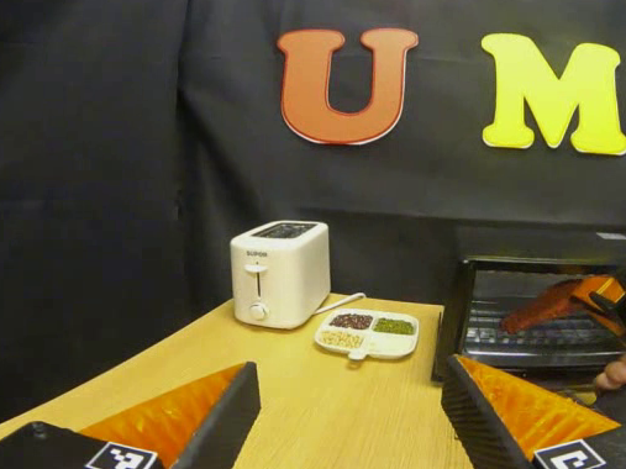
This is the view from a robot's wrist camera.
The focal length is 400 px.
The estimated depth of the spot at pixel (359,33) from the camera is 74 centimeters.
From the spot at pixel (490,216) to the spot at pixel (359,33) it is 52 centimeters.
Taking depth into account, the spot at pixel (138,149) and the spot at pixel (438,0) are 73 centimeters apart.
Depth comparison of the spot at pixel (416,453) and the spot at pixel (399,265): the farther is the spot at pixel (399,265).
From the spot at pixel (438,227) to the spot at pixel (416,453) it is 54 centimeters.
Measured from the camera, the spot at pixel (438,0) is 68 centimeters away.
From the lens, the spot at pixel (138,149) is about 73 centimeters away.
